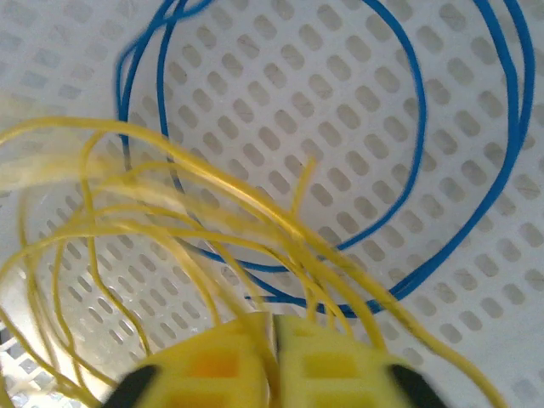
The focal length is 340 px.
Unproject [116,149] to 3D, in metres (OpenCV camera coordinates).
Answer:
(-0.072, -0.026, 0.156)

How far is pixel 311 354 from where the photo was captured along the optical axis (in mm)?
70

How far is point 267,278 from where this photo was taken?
15.0 cm

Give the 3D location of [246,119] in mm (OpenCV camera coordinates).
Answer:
(-9, -36, 138)

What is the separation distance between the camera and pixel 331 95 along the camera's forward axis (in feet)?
0.422

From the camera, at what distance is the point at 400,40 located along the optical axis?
0.119 metres

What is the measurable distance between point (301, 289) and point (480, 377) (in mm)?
82

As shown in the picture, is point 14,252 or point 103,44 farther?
point 14,252

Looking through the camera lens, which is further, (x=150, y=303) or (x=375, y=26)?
(x=150, y=303)

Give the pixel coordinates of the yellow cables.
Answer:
[170, 195]

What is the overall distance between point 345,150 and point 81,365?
192 mm

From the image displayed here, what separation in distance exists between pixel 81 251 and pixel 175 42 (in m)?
0.117

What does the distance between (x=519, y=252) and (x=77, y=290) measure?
211 mm

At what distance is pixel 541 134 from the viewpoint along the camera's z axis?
115 mm

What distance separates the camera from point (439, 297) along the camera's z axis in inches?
5.33

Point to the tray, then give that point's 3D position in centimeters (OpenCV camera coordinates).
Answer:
[297, 68], at (1.2, -5.3, 12.9)

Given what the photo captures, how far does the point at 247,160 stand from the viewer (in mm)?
142

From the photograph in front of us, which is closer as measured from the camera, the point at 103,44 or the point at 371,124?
the point at 371,124

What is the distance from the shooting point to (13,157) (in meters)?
0.164
